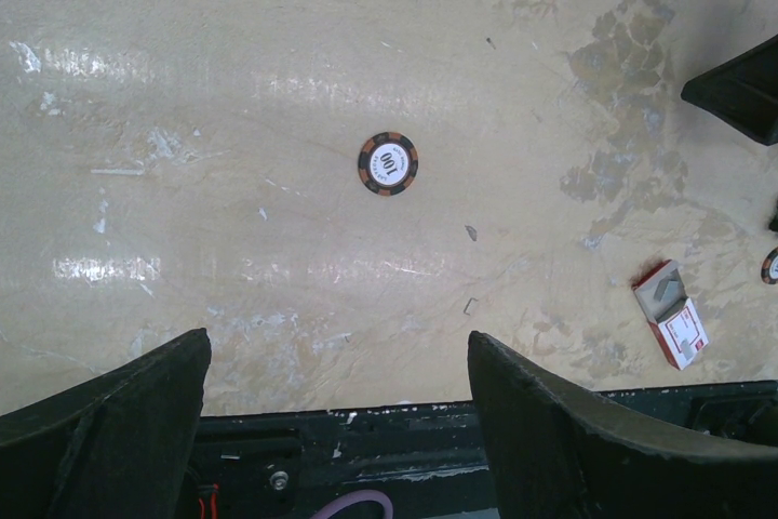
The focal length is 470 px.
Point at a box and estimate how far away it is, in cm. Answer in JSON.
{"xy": [667, 305], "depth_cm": 41.3}
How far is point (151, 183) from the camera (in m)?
0.258
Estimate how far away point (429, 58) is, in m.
0.285
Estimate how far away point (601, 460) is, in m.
0.068
